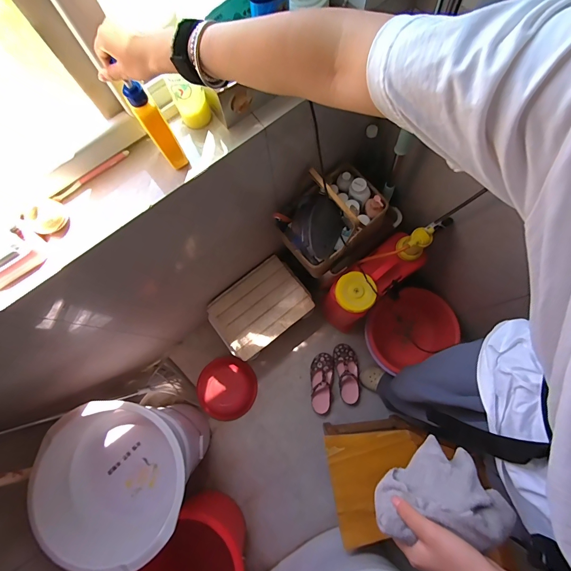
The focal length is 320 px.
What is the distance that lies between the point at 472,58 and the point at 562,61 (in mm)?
44

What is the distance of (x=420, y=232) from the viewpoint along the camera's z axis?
2.991ft

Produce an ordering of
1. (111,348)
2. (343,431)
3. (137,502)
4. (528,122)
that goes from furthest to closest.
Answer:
(343,431)
(111,348)
(137,502)
(528,122)

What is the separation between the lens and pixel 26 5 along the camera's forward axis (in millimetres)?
402

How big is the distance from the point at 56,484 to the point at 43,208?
0.769 metres

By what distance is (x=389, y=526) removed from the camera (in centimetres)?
37.0

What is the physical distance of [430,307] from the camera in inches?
57.32

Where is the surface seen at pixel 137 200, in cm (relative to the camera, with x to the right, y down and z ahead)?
(-28.7, -16.6, 61.8)

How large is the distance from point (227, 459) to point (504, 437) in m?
1.133

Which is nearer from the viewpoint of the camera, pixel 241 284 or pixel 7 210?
pixel 7 210

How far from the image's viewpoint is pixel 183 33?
0.340 m

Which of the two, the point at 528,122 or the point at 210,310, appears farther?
the point at 210,310

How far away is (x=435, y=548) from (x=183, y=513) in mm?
946

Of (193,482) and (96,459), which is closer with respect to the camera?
(96,459)

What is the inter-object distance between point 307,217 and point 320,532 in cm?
116.5

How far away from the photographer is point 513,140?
0.632 feet

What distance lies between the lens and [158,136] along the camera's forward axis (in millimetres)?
528

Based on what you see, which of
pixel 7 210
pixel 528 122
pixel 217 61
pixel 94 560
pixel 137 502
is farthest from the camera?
pixel 137 502

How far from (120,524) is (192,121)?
105.1 centimetres

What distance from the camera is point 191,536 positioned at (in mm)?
1059

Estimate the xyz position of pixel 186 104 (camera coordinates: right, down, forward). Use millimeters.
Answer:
(-190, -344, 606)

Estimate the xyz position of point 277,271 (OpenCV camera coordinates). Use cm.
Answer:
(-3.1, -5.6, 122.7)

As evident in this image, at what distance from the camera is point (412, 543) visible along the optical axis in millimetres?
362
